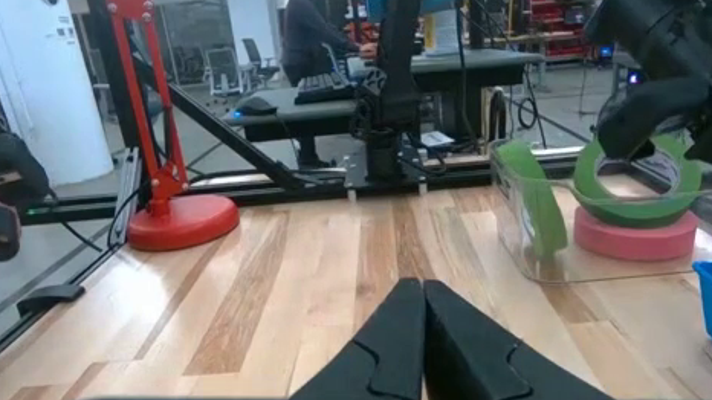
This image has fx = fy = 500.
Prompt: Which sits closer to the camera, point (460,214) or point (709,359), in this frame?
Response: point (709,359)

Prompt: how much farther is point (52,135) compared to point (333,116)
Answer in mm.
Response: 2196 millimeters

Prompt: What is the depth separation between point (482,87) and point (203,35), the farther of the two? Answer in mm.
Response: 3053 millimeters

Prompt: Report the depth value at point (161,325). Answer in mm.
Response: 467 millimeters

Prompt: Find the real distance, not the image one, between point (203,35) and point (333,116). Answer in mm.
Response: 3465 millimeters

